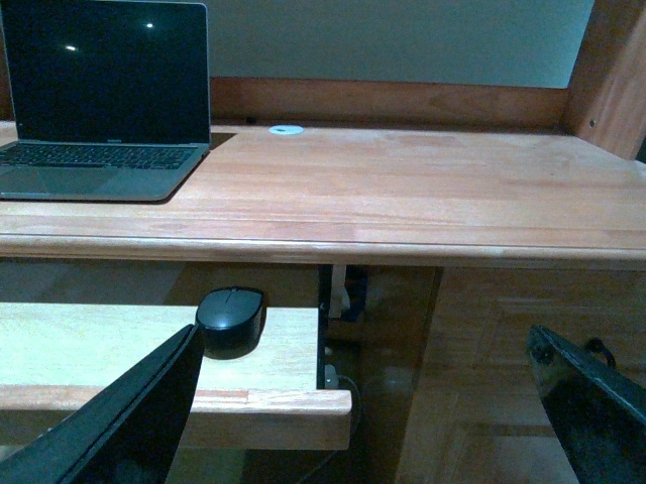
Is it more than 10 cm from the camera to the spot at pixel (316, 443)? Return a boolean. true
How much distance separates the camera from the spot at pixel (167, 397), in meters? I'd say 0.081 m.
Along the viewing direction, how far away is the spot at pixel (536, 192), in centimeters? Approximately 50.4 cm.
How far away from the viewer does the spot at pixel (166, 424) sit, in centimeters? 8.2 cm.
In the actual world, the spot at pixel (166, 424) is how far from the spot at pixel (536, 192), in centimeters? It comes to 52.9 cm.
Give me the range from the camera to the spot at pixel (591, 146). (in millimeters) Approximately 683 mm.
